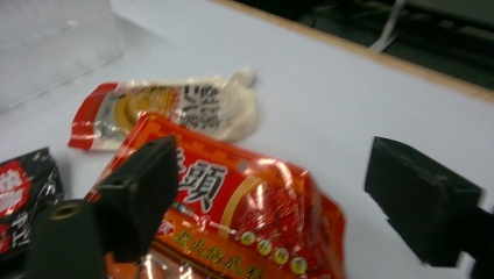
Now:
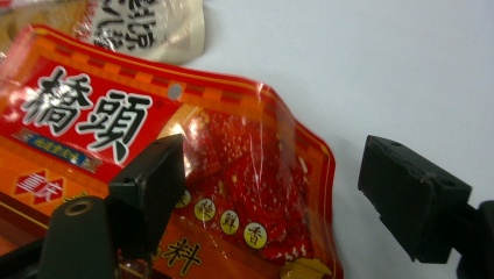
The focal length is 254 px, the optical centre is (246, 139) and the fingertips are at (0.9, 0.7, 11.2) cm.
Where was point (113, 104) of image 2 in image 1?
[200, 170]
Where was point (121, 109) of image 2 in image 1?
[206, 175]
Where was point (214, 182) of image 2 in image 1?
[271, 229]
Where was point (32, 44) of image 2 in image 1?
[146, 125]
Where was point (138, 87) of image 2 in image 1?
[216, 160]
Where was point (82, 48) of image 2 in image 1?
[177, 130]
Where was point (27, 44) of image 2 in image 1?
[143, 125]
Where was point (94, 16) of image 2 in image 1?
[179, 103]
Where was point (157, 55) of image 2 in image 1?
[224, 135]
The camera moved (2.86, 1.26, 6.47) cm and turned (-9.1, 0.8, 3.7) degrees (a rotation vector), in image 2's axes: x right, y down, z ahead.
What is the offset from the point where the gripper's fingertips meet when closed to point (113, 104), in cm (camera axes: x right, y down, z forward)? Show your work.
Match in image 1: (200, 170)
Lens distortion: small
With the camera's turn undone = (200, 170) rotated by (9.1, -0.8, -3.7) degrees = (197, 133)
Shift in x = 197 - 113 = 84 px
Pixels from centre = 197 - 246 = -49 px
Depth = (focal length * move right - pixels from centre * move ahead) / shift = (254 * 2.86 - (-49) * 6.47) / 84 = (726.44 - (-317.03)) / 84 = 1043.47 / 84 = 12.4 cm
Right of the camera = (x - centre x) * depth / focal length = (113 - 246) * 12.4 / 254 = -6.5 cm
Down from the camera = (y - centre y) * depth / focal length = (104 - 139) * 12.4 / 254 = -1.7 cm
Offset = (right, down, depth) - fingertips = (-6.5, -1.7, 12.4) - (0.9, 0.7, 11.2) = (-7.4, -2.4, 1.2) cm
Between the fingers? no
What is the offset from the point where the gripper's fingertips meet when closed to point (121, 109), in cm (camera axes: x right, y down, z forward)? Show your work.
Match in image 1: (206, 175)
Lens distortion: small
With the camera's turn undone = (206, 175) rotated by (9.1, -0.8, -3.7) degrees = (204, 137)
Shift in x = 204 - 121 = 83 px
Pixels from centre = 204 - 246 = -42 px
Depth = (focal length * move right - pixels from centre * move ahead) / shift = (254 * 2.86 - (-42) * 6.47) / 83 = (726.44 - (-271.74)) / 83 = 998.18 / 83 = 12.0 cm
Right of the camera = (x - centre x) * depth / focal length = (121 - 246) * 12.0 / 254 = -5.9 cm
Down from the camera = (y - centre y) * depth / focal length = (109 - 139) * 12.0 / 254 = -1.4 cm
Offset = (right, down, depth) - fingertips = (-5.9, -1.4, 12.0) - (0.9, 0.7, 11.2) = (-6.8, -2.1, 0.8) cm
Between the fingers? no
